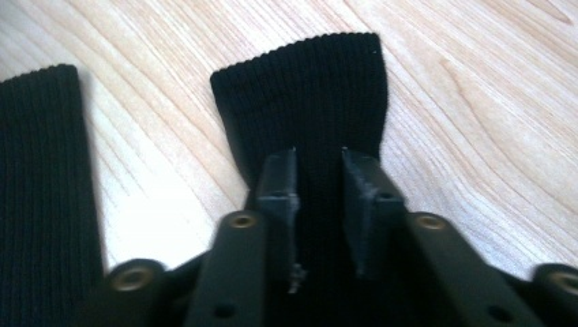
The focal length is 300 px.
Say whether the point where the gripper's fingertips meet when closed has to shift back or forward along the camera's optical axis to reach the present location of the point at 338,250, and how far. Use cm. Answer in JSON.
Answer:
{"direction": "back", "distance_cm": 2.4}

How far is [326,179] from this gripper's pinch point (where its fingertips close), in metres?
0.019

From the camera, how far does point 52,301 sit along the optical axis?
0.101 m

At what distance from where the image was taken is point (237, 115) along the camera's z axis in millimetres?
102

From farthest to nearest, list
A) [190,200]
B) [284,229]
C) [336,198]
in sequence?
[190,200]
[336,198]
[284,229]

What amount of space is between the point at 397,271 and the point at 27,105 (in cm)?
14.8

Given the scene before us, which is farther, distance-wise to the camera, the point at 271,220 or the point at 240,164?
the point at 240,164

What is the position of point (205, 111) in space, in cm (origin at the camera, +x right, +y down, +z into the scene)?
(-3.5, -2.2, 12.4)

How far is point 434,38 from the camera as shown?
0.132 m

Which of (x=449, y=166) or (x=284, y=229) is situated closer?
(x=284, y=229)

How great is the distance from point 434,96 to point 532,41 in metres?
0.055

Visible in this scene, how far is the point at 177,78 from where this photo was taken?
0.128 metres

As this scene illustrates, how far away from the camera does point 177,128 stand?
12.2 centimetres

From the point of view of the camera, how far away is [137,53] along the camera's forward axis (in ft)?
0.434

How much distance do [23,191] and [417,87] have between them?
16.1cm

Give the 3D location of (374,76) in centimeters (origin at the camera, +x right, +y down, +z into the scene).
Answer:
(3.0, -3.0, 10.4)

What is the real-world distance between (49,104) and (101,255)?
2.58 inches

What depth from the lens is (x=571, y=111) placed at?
12.2cm

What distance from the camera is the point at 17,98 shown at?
0.390 ft

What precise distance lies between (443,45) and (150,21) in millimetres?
134

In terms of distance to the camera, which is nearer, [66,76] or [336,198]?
[336,198]

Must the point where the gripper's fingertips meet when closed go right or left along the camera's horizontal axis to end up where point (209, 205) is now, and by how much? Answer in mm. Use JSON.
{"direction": "left", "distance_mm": 39}

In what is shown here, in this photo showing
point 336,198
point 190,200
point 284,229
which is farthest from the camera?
point 190,200

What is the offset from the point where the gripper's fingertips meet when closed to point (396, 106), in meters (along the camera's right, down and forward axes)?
(0.036, -0.030, 0.010)

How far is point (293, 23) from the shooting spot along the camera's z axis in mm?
135

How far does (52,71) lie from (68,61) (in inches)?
0.45

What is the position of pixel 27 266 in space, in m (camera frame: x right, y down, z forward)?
(-0.092, 0.036, 0.104)
